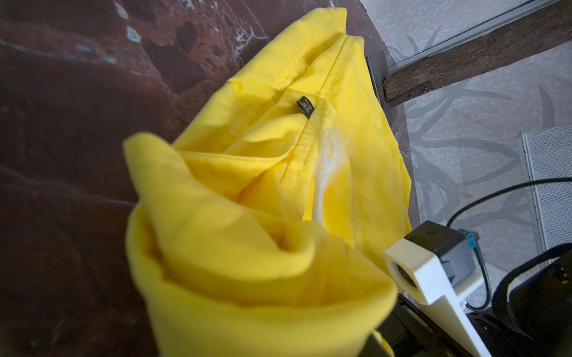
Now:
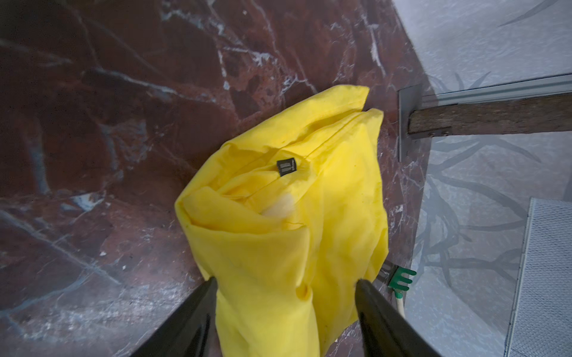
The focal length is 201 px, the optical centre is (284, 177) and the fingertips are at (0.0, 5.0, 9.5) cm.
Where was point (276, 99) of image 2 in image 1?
[230, 61]
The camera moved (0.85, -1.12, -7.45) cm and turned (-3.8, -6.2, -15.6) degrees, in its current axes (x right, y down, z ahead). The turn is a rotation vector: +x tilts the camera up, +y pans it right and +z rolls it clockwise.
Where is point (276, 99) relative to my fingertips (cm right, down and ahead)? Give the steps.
Same point in image 1: (230, 61)
Lens distortion: small
With the camera's turn undone = (230, 61) rotated by (3.8, 6.2, 15.6) degrees = (286, 37)
Shift in y = 37 - 99 = -62 px
Pixels from centre = 37 - 177 = -140 px
Depth = (focal length · move down - pixels from centre · move ahead) / shift = (201 · (-1.12) - (-140) · (-7.45)) / (-62) = (-225.12 - 1043) / (-62) = -1268.12 / (-62) = 20.5 cm
Right of the camera ≈ -0.8 cm
Down from the camera ≈ -7.5 cm
Offset = (right, down, depth) - fingertips = (-0.8, -7.5, 20.5) - (0.0, 5.0, 9.5) = (-0.8, -12.5, 11.0) cm
Would closing now pinch that exact spot? no
